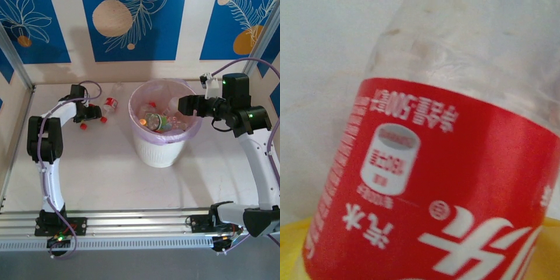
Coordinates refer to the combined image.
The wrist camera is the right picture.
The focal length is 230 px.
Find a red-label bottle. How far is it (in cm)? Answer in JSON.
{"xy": [444, 193], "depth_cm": 5.1}
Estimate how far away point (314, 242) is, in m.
0.062
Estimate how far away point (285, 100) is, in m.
0.088
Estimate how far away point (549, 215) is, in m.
0.115
